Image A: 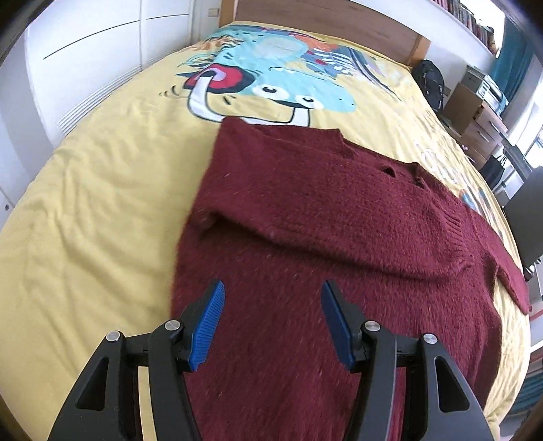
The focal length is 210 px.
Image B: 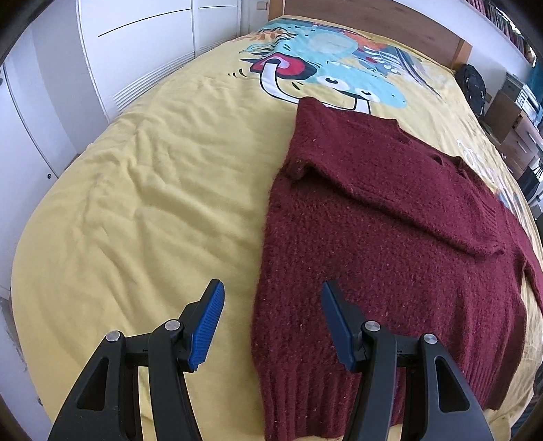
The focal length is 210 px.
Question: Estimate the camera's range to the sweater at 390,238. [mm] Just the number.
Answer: 204

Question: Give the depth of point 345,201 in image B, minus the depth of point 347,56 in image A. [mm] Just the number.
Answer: -657

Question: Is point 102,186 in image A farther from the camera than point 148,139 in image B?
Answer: No

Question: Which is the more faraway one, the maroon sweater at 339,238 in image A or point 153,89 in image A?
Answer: point 153,89 in image A

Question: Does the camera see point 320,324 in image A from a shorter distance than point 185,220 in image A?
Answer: Yes

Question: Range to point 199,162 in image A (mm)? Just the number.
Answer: 262

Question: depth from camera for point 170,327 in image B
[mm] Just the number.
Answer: 69

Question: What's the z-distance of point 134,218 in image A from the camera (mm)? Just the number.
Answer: 202

